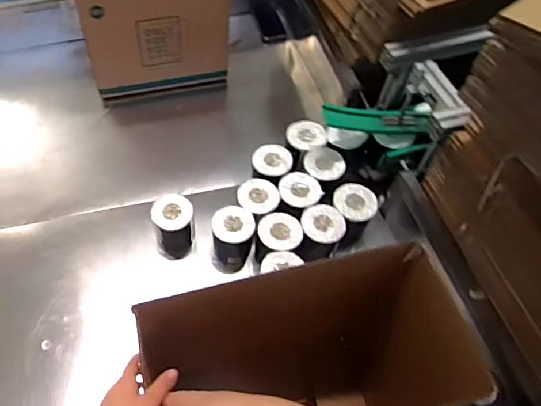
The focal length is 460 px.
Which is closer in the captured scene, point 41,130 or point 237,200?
point 237,200

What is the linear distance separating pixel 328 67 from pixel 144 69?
515 millimetres

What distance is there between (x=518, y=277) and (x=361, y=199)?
321 millimetres

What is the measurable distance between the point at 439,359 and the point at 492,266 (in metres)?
0.349

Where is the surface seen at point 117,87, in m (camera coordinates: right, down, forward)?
(-0.452, -0.339, 1.310)

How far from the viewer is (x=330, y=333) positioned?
935 millimetres

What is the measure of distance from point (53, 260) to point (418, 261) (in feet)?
2.724

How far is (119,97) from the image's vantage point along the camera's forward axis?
1329mm

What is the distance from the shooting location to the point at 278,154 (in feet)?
3.734

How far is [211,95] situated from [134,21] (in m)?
0.321

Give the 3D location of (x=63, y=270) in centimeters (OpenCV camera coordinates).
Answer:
(-51.1, 16.6, 105.4)

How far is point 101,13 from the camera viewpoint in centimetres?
111.6

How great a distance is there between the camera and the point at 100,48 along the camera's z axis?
3.922 feet

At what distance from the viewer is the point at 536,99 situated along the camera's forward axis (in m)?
0.749

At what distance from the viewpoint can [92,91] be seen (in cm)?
131.3

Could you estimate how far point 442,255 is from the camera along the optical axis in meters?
1.047

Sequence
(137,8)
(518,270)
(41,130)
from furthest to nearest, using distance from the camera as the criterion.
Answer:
(41,130)
(137,8)
(518,270)

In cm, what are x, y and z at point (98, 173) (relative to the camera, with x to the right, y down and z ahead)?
(-49.8, -8.5, 126.3)

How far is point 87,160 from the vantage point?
1265 mm

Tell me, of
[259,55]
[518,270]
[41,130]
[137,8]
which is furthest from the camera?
[259,55]

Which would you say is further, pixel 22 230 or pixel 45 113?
pixel 45 113

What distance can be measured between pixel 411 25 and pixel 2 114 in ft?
3.572

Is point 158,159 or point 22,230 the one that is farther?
point 158,159
